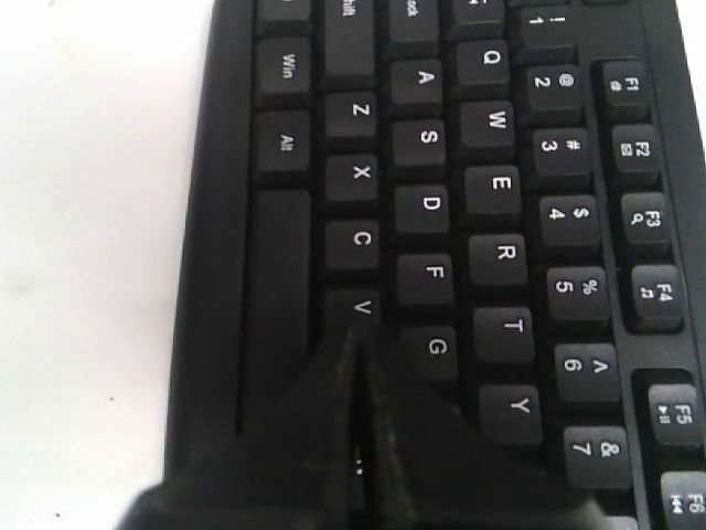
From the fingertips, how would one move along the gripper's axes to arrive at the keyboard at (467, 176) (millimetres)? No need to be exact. 30 to the right, 39 up and 44 forward
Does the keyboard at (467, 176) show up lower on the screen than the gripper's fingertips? no
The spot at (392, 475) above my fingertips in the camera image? no
